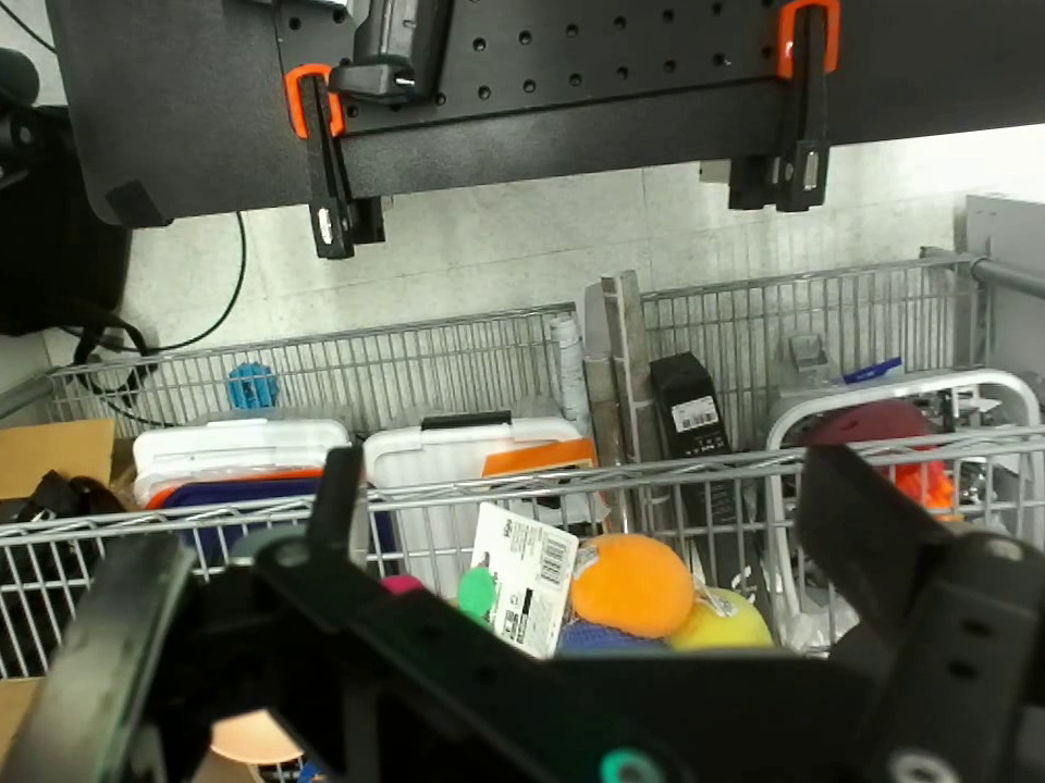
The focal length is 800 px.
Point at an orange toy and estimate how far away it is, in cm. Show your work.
Pixel: (631, 585)
Edge pixels: (575, 570), (694, 599)
Size in the image = √((694 − 575)² + (599 − 570)²) = 122 px
True size ≈ 8.0 cm
Distance = focal length × true size / size in the image = 800 × 8.0 / 122 = 52.5 cm
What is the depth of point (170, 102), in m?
0.476
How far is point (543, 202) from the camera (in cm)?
122.5
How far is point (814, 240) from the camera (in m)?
1.215
